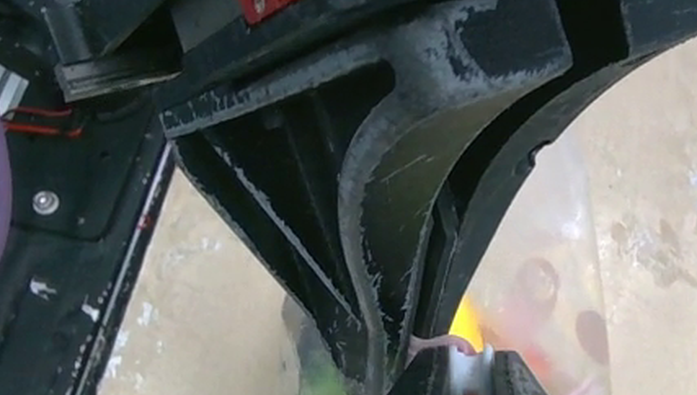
Query: How much extra depth does pixel <257, 389> have over pixel <213, 80>, in mm? Reply in plain English.
Result: The depth of pixel <257, 389> exceeds that of pixel <213, 80> by 311 millimetres.
Query: How much extra depth does pixel <265, 221> have over pixel <208, 100>, in mm? Reply in plain English.
Result: The depth of pixel <265, 221> exceeds that of pixel <208, 100> by 32 millimetres.
Query: How much extra depth does pixel <85, 214> have over pixel <436, 377>, in mm? Reply in plain English.
Result: The depth of pixel <85, 214> exceeds that of pixel <436, 377> by 324 millimetres.
Query: dist pixel <239, 315> to pixel <208, 100>, in mm? Reply in plain English.
Result: The segment joining pixel <239, 315> and pixel <208, 100> has a length of 326 millimetres.
Query: At what distance from the camera does pixel <239, 315> appear, in mm? Reply in plain English.
Result: Pixel <239, 315> lies at roughly 438 millimetres from the camera.
Query: Distance, pixel <85, 214> to pixel <213, 80>, in mm? Reply in plain English.
Result: The segment joining pixel <85, 214> and pixel <213, 80> has a length of 352 millimetres.
Query: Pixel <265, 221> to pixel <257, 389>, how far, in mm? Reply in plain English.
Result: Straight-line distance, pixel <265, 221> to pixel <257, 389>: 290 millimetres.
